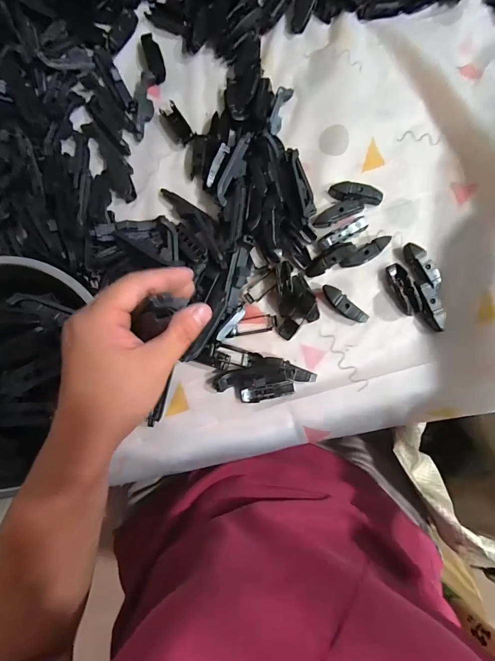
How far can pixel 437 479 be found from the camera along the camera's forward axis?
0.424 m

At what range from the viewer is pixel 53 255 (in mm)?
334

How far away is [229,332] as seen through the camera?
1.090 ft

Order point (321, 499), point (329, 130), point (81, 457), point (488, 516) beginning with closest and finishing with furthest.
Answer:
point (81, 457), point (321, 499), point (329, 130), point (488, 516)

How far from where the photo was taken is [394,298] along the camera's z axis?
13.37 inches

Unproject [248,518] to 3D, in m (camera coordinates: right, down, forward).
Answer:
(0.001, 0.157, 0.281)

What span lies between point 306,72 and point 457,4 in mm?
168

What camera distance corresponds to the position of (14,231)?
0.346 m

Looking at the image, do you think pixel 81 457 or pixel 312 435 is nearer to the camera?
pixel 81 457

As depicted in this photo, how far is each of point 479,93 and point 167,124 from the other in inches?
12.64

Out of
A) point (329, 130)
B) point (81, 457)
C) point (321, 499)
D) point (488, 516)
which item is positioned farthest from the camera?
point (488, 516)

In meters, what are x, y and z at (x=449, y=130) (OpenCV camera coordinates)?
(0.206, -0.204, 0.343)

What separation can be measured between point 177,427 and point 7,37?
44.8cm

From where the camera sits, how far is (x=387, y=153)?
352mm

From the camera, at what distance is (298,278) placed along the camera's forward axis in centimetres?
33.1

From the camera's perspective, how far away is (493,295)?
1.095 feet

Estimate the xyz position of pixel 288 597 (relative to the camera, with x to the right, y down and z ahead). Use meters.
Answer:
(0.024, 0.156, 0.196)

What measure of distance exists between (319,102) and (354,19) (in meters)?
0.105

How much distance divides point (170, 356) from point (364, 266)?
0.232 metres

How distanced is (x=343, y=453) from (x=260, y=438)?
0.457 feet

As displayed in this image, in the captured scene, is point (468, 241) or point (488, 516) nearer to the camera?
point (468, 241)

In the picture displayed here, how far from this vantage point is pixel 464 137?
0.332 meters

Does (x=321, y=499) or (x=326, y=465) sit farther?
(x=326, y=465)
